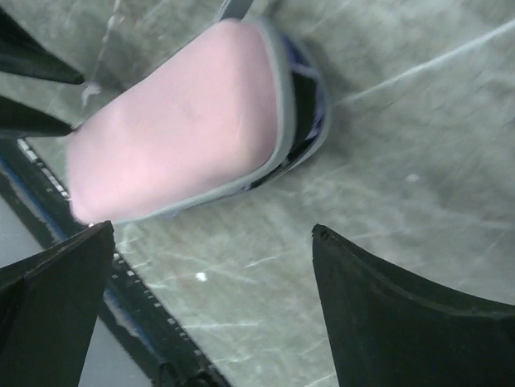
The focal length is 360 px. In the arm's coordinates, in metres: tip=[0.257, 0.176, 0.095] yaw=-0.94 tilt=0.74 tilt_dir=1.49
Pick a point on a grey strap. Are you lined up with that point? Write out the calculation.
Grey strap: at (239, 8)
Spot straight below the gripper: (297, 169)
Gap right in the picture ≈ -0.031 m
Gap up in the picture ≈ 0.086 m
Picture right, in the arm's axes = (cos(yaw), sin(yaw)) = (cos(-0.94), sin(-0.94)) = (0.590, -0.808)
Picture up, in the arm's axes = (-sin(yaw), cos(yaw)) = (0.808, 0.590)
Move = gap right × picture right + gap up × picture up = -0.031 × (0.590, -0.808) + 0.086 × (0.808, 0.590) = (0.051, 0.076) m
Target = tip + move = (0.257, 0.176) + (0.051, 0.076) = (0.308, 0.252) m
Length of the move = √(0.051² + 0.076²) = 0.092 m
Lined up (within 0.02 m)? 0.092 ≥ 0.02, so no
